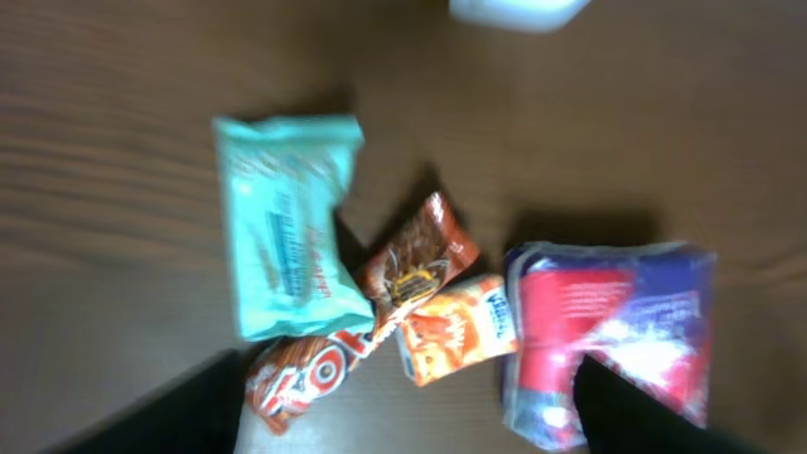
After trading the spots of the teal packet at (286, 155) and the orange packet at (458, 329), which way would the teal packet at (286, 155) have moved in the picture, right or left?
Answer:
right
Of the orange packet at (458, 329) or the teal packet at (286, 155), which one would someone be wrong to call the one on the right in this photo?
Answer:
the teal packet
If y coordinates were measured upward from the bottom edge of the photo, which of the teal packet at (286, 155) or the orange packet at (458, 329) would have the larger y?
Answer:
the teal packet
